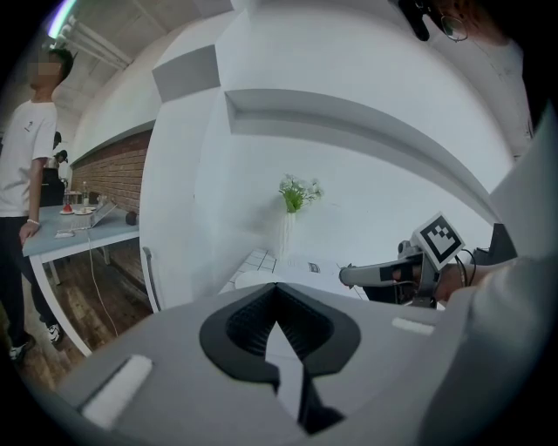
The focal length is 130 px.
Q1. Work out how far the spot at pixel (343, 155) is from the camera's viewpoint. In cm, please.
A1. Roughly 58.2 centimetres.

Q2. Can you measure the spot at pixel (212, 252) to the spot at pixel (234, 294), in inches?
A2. 26.7 inches

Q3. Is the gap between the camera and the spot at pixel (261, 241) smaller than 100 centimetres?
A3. Yes.

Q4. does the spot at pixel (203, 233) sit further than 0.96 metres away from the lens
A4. No.

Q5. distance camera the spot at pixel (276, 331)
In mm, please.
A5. About 212 millimetres.

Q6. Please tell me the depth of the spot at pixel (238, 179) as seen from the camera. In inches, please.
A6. Approximately 25.1 inches.

